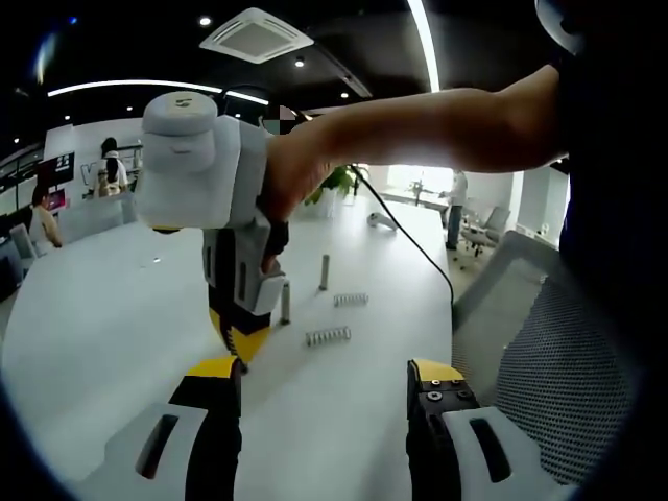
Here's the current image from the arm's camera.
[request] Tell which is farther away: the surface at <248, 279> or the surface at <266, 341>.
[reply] The surface at <266, 341> is farther.
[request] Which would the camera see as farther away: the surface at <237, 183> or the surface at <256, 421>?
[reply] Farther: the surface at <256, 421>
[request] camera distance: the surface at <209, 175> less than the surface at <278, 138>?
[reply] yes
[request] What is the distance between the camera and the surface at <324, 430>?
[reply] Approximately 14.1 cm.
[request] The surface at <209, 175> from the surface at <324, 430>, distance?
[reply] Best guess: 19.4 cm.
